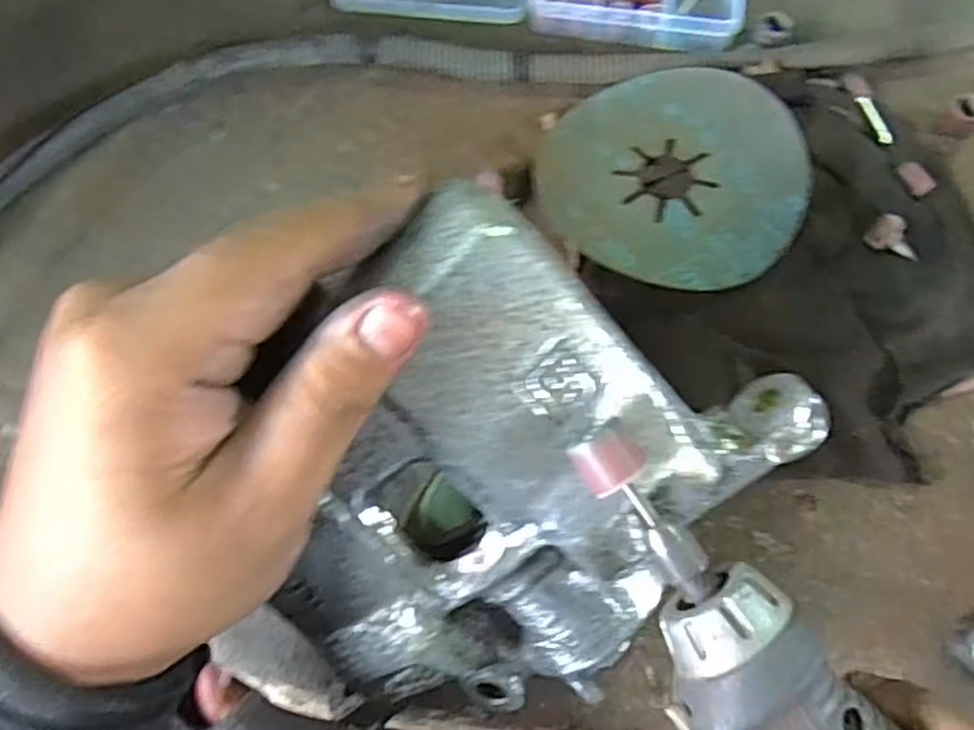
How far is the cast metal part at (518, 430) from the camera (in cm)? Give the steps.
Endpoints: (273, 606), (825, 408)
Actual size ~ 15.9 cm
Size in the image = sqrt((825 - 273)**2 + (606 - 408)**2) = 586 px
Focal length ~ 720 px
Depth = focal length * actual size / size in the image = 720 * 15.9 / 586 = 19.5 cm
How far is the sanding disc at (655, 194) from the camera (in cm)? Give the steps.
Endpoints: (534, 179), (811, 179)
Actual size ~ 11.7 cm
Size in the image = 811 - 534 = 277 px
Depth = focal length * actual size / size in the image = 720 * 11.7 / 277 = 30.4 cm
